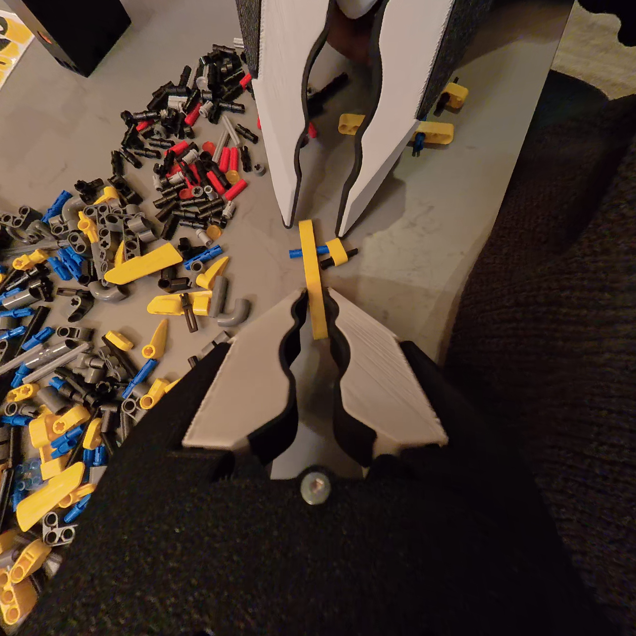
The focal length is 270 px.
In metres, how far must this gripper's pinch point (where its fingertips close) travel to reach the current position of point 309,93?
0.136

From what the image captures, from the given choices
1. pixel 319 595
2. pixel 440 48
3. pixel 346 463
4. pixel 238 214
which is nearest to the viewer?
pixel 319 595

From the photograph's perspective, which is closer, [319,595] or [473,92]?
[319,595]

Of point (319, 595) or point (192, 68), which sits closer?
point (319, 595)

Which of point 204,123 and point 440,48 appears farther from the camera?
point 204,123

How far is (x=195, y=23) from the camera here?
0.639ft

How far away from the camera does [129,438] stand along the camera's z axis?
64 mm

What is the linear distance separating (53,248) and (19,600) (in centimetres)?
18.1

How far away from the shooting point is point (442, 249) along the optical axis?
0.520 feet

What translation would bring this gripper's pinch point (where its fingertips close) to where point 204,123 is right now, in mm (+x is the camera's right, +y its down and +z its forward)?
(-76, -116, 27)

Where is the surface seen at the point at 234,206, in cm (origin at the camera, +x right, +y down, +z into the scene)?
(-5.2, -6.9, 16.5)

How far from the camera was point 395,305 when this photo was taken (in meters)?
0.154

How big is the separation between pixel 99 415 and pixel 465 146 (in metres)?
0.268

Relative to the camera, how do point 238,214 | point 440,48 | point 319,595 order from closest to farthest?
1. point 319,595
2. point 440,48
3. point 238,214

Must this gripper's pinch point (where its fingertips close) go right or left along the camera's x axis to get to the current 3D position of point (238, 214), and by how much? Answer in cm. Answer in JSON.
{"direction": "left", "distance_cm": 4.9}

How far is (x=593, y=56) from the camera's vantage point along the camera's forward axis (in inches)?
40.17

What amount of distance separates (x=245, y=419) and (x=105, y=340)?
12.9cm

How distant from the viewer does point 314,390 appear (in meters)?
0.147

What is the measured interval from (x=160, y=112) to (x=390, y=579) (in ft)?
0.821

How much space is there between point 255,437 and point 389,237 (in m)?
0.136

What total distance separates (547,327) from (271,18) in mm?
161

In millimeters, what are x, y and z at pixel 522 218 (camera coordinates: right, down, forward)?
(111, -54, 145)

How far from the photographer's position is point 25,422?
0.144 meters

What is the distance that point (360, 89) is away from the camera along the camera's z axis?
0.180m

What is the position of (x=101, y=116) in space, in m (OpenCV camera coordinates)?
(-0.149, -0.138, 0.184)

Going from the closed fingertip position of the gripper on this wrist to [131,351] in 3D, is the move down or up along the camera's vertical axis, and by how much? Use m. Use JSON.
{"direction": "down", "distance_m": 0.034}

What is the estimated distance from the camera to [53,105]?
18.6 centimetres
